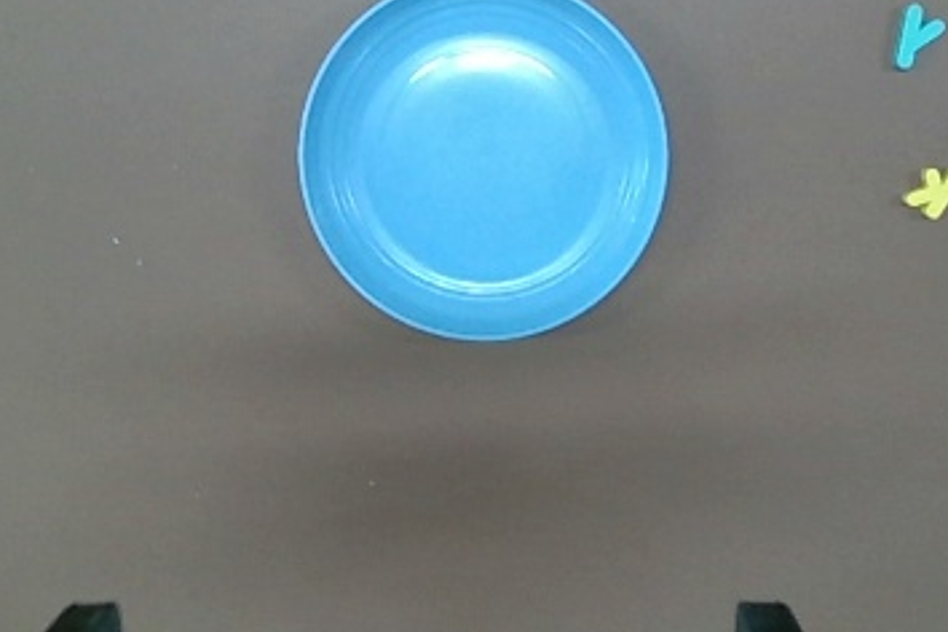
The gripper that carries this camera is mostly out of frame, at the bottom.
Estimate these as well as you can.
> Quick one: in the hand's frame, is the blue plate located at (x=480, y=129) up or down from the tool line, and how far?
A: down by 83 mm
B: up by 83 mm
B
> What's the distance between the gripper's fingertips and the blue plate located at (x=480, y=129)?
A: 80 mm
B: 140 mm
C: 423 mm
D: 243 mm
C
